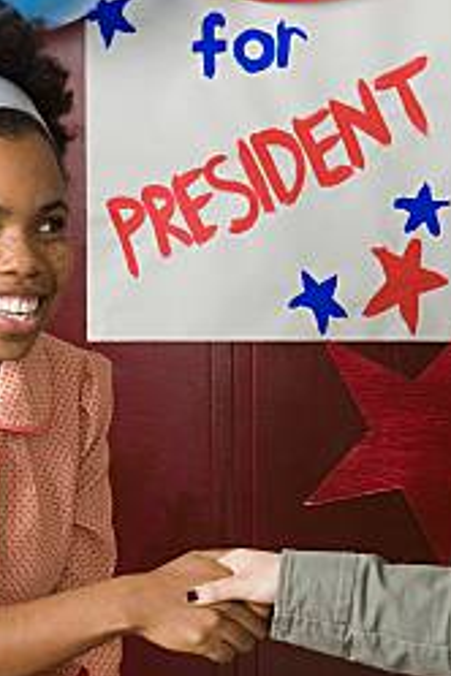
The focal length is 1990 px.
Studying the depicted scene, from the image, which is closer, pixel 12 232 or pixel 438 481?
pixel 12 232

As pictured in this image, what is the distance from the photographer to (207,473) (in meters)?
3.51

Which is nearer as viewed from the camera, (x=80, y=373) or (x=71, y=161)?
(x=80, y=373)

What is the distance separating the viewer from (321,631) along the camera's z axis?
218 centimetres

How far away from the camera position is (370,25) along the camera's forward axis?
11.4ft

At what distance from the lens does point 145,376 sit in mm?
3481

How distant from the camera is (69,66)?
343 cm

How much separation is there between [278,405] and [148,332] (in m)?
0.26

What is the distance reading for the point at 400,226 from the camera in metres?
3.47

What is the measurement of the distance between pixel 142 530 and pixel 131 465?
0.12 meters

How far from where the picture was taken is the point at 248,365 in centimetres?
348

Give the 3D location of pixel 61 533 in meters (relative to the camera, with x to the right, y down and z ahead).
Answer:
(-0.19, 0.23, 2.33)

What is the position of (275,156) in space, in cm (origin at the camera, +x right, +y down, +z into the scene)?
(9, -31, 346)

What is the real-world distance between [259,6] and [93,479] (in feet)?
4.26

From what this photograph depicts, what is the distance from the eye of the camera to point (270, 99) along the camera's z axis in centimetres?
346

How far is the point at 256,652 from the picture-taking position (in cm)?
351

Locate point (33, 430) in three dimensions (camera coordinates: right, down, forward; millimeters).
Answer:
(-221, 107, 2288)

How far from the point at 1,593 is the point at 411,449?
0.95m

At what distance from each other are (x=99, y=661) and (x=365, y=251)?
137cm

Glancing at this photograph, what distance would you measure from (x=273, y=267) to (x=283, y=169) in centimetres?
17

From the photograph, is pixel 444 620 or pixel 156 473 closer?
pixel 444 620
